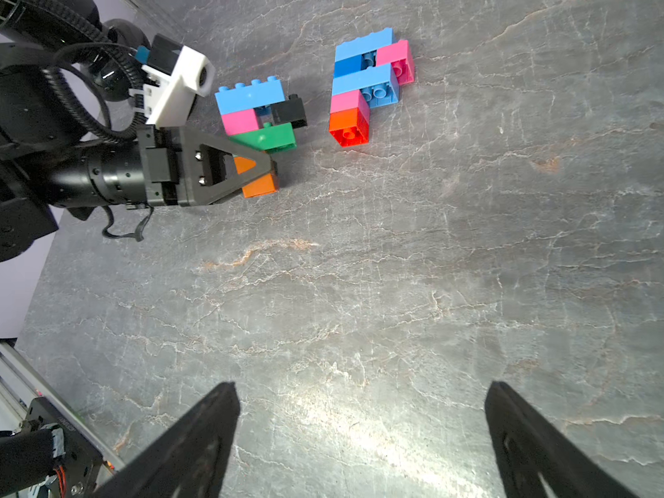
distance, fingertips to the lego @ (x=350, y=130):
0.238 meters
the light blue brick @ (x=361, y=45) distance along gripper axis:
0.272 meters
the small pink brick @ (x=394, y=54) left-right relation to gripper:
right
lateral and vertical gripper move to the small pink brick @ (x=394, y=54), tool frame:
right: 0.031 meters / up: 0.118 meters
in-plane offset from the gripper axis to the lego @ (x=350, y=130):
left: 0.012 meters / up: 0.056 meters
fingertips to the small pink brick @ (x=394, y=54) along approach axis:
0.248 meters
